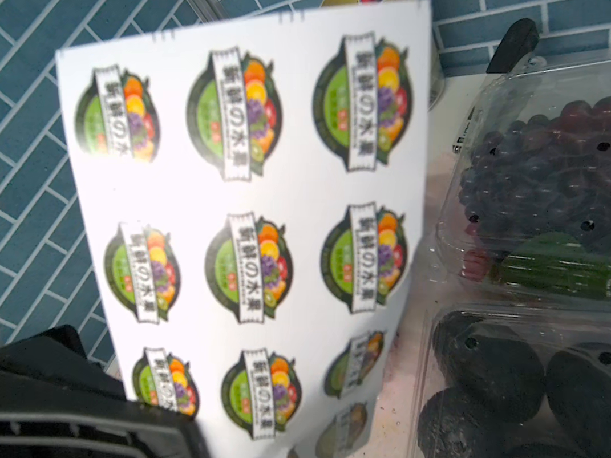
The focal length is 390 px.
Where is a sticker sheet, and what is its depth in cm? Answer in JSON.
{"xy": [259, 203], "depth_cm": 8.2}
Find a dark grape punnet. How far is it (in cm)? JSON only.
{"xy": [554, 185], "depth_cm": 28.9}
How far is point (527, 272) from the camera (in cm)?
28.2
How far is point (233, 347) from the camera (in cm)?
8.9
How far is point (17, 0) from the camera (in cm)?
51.2
